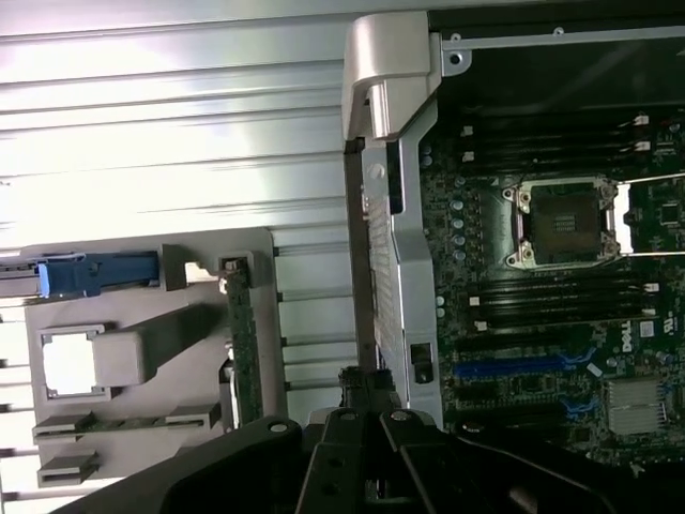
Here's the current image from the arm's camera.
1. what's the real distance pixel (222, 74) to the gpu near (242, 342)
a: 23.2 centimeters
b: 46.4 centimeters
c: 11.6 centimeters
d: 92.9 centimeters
a: 23.2 centimeters
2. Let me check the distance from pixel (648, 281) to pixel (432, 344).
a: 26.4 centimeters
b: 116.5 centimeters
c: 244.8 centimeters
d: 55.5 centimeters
a: 26.4 centimeters
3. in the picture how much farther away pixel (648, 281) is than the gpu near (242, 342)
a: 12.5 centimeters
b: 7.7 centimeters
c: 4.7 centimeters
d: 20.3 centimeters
c: 4.7 centimeters
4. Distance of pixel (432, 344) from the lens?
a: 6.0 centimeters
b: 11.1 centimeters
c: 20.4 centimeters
c: 20.4 centimeters
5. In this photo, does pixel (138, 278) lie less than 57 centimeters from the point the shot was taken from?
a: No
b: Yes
b: Yes
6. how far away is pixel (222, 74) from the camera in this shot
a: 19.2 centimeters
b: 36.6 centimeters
b: 36.6 centimeters
